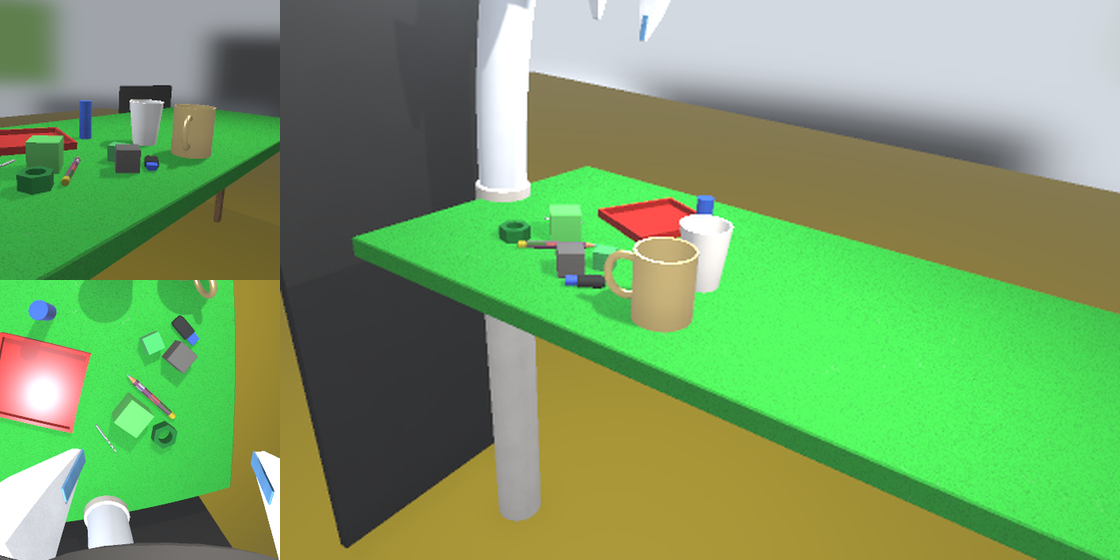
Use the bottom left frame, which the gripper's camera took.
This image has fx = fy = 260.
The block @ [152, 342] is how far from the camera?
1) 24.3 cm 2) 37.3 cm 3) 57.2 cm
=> 2
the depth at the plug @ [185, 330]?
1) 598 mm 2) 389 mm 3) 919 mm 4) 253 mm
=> 2
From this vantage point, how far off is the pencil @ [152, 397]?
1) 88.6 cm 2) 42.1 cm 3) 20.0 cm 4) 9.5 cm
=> 2
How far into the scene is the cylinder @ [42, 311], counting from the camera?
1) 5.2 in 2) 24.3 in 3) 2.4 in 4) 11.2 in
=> 4
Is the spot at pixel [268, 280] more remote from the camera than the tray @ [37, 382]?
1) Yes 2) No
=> 1
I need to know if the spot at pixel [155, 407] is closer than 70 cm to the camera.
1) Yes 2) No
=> 1
